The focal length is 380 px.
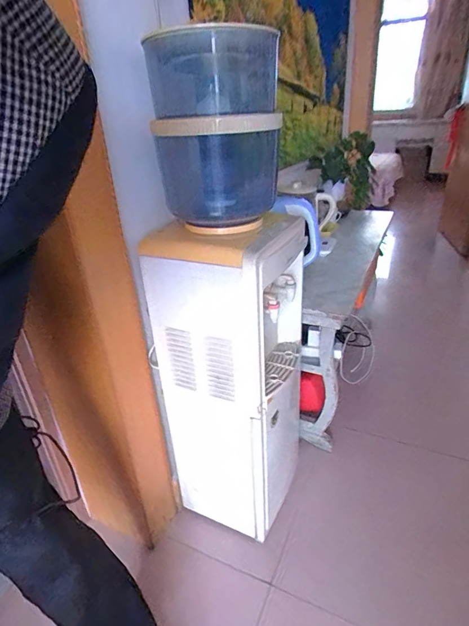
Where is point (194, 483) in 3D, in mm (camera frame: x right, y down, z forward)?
(-103, 442, 988)

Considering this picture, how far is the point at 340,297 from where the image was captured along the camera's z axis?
3.438ft

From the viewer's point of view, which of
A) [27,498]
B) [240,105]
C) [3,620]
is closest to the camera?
[27,498]

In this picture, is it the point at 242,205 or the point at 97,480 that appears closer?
the point at 242,205

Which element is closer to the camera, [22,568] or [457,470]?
[22,568]

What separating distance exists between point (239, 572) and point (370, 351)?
786mm

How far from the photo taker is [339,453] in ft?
4.65

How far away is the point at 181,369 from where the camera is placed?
0.86 meters

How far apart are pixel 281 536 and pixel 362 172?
5.260 ft

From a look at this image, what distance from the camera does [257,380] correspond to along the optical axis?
0.78 metres

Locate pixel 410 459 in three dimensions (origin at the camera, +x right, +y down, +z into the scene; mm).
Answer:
(605, 504, 1314)

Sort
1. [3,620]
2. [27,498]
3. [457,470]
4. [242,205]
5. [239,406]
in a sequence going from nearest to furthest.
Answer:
1. [27,498]
2. [242,205]
3. [239,406]
4. [3,620]
5. [457,470]

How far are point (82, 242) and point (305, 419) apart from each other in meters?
0.93

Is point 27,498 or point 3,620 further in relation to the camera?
point 3,620

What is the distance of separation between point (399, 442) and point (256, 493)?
2.231ft

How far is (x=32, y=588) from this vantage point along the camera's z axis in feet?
1.91

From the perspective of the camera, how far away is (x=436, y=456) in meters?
1.26

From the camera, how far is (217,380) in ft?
2.71

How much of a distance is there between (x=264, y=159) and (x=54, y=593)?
0.76 metres

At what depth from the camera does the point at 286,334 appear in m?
1.03

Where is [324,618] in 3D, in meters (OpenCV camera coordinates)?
(0.207, 0.700, 0.872)

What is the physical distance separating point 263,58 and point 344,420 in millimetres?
1218

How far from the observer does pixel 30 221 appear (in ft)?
0.76
